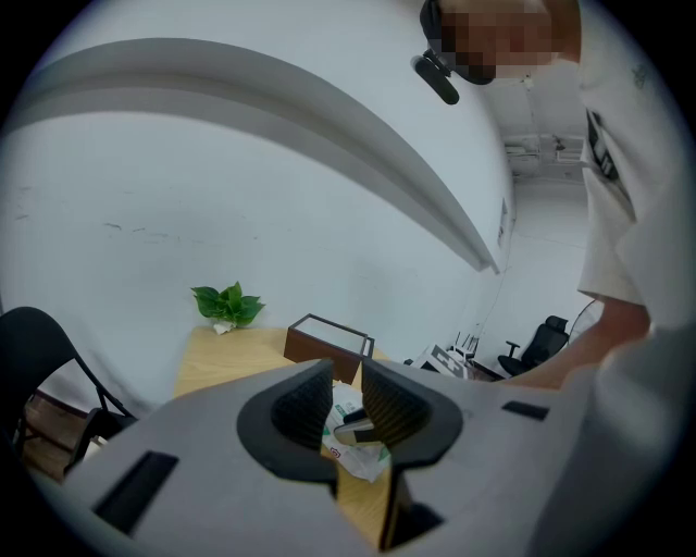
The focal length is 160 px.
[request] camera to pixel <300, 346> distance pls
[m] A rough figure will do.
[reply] about 0.41 m
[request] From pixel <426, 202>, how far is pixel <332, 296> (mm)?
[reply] about 747 mm
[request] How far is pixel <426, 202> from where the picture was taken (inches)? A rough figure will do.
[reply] about 33 in
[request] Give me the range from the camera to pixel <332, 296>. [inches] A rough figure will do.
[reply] about 26 in
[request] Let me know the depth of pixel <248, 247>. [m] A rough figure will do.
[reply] about 0.46 m
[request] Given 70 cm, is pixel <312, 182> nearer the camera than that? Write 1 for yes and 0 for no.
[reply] 1
